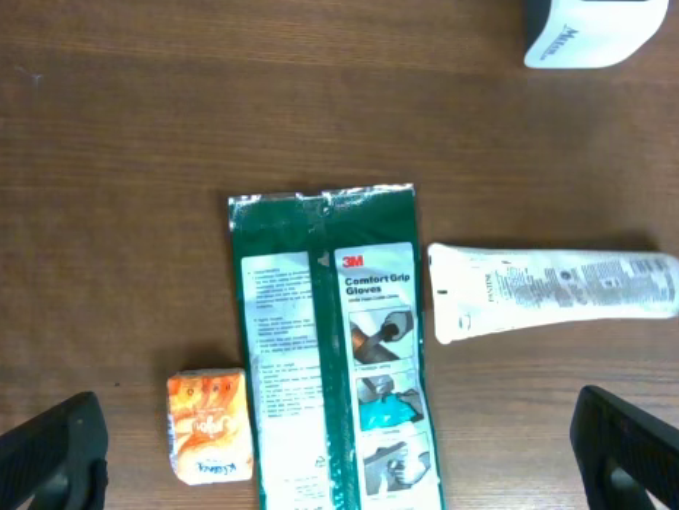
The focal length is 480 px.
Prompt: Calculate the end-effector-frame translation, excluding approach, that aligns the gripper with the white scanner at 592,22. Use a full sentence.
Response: Move 18.0 centimeters to the right and 7.0 centimeters up to align with the white scanner at 592,22.

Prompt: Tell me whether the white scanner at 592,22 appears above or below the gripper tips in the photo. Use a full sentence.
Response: In the photo, the white scanner at 592,22 is above the gripper tips.

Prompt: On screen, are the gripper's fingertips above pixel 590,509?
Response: Yes.

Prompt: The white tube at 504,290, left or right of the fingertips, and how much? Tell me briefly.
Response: I'd say 12.2 centimeters to the right.

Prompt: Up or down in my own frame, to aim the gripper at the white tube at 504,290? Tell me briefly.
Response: Go down.

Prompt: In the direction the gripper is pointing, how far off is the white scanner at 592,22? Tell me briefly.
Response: 30.5 centimeters forward.

